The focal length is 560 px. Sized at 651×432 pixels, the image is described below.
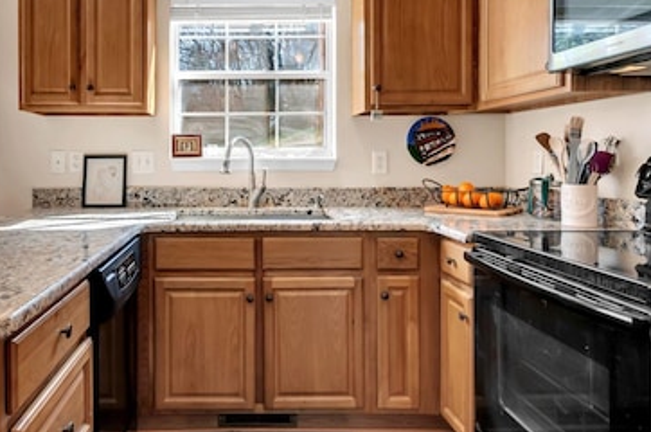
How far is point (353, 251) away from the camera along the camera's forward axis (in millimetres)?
2359

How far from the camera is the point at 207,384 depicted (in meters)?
2.32

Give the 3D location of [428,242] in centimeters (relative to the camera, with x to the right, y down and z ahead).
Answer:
(41, 10, 239)

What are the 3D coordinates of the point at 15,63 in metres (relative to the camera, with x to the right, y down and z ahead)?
(-1.61, -0.79, 2.67)

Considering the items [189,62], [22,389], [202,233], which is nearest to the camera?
[22,389]

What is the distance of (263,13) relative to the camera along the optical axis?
2863 millimetres

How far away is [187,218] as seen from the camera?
2.52m

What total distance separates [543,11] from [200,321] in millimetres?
1756

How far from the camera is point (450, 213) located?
8.46 feet

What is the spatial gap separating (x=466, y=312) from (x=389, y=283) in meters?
0.35

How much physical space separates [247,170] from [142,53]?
801 millimetres

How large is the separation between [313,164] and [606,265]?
1719 millimetres

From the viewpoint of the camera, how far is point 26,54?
236 cm

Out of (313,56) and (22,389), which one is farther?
(313,56)

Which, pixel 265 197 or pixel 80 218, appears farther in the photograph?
pixel 265 197

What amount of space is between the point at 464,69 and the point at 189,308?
63.3 inches

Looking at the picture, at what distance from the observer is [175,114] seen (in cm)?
285

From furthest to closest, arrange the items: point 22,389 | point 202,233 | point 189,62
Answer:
point 189,62, point 202,233, point 22,389

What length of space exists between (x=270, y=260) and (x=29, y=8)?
1.58 m

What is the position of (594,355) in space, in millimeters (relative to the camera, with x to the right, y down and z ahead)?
(592, 306, 1397)

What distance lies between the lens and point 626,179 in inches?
88.2

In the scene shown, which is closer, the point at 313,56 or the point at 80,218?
the point at 80,218

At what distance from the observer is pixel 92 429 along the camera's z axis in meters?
1.50
